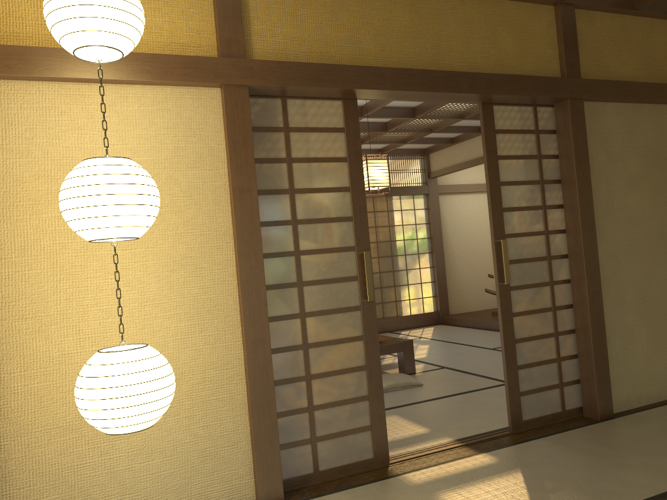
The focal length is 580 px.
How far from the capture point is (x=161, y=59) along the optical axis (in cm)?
290

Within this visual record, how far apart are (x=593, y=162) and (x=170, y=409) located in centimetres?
328

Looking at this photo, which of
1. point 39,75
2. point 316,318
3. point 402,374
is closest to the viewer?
point 39,75

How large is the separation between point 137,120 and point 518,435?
3.03m

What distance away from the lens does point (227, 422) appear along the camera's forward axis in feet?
9.87

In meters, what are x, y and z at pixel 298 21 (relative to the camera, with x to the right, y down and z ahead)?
(-0.20, -1.30, 3.28)

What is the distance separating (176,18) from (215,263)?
129 cm

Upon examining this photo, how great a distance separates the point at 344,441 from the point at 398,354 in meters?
2.70

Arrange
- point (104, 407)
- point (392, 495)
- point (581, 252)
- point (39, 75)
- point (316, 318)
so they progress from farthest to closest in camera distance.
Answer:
point (581, 252)
point (316, 318)
point (392, 495)
point (39, 75)
point (104, 407)

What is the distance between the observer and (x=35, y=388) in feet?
8.75

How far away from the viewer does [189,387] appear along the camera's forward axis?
9.65 feet

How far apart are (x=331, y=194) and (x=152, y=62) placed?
48.0 inches

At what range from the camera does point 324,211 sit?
3428mm

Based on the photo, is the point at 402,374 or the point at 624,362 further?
the point at 402,374

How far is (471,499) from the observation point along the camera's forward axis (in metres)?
2.89

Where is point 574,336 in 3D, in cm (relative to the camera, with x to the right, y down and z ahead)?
(173, 62, 415)

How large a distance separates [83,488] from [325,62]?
255 centimetres

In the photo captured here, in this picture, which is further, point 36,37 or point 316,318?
point 316,318

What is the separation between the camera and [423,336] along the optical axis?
337 inches

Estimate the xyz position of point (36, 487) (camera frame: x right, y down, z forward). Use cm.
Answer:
(-136, 109, 265)

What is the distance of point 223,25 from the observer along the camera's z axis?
305cm

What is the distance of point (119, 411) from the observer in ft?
6.65

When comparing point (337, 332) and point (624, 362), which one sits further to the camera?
point (624, 362)
